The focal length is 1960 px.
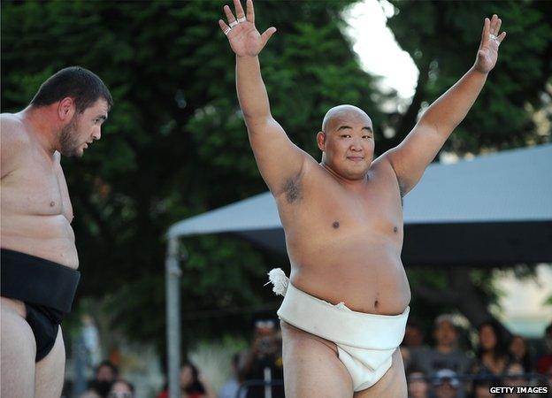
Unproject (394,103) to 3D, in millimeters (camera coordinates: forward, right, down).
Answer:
(19922, 1203, -969)

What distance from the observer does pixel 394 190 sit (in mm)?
7707

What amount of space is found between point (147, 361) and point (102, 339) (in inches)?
139

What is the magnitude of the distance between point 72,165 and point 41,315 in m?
12.2

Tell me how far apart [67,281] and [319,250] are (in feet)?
3.36

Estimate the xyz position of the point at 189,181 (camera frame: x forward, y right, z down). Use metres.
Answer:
(18.98, -0.84, -0.17)

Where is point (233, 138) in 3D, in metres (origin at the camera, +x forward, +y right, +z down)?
(17.52, -0.38, -0.54)

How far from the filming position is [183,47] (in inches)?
727

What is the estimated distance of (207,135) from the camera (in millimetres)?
17875

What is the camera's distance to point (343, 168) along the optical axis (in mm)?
7469

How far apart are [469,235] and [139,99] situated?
4799 millimetres

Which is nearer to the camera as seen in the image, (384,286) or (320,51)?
(384,286)

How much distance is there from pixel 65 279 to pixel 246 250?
38.9 feet

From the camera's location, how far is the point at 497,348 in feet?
47.6

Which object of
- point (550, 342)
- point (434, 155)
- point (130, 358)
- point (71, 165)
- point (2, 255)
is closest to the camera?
point (2, 255)

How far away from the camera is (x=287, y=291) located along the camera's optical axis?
7.43 metres

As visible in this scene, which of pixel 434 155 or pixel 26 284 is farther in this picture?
pixel 434 155

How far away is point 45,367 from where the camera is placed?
656 cm

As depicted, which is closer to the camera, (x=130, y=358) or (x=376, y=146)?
(x=376, y=146)

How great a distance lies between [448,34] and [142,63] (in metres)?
2.98

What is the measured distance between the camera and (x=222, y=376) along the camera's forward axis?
92.3ft

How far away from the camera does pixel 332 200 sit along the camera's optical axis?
23.9 ft

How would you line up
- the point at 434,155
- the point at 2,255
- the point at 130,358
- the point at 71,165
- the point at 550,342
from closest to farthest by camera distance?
1. the point at 2,255
2. the point at 434,155
3. the point at 550,342
4. the point at 71,165
5. the point at 130,358
